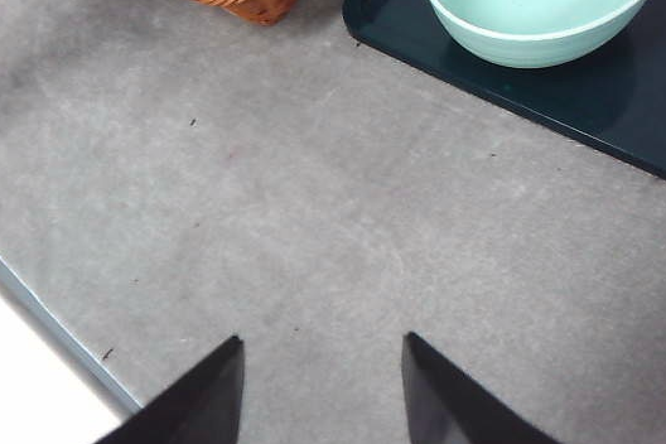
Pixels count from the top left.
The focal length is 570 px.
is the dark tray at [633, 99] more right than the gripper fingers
Yes.
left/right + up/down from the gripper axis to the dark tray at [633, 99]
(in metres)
0.164 m to the right and 0.021 m up.
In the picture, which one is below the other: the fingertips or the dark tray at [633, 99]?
The fingertips.
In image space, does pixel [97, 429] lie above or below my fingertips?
Below.
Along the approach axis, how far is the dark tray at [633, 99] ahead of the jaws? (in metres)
~0.198 m.
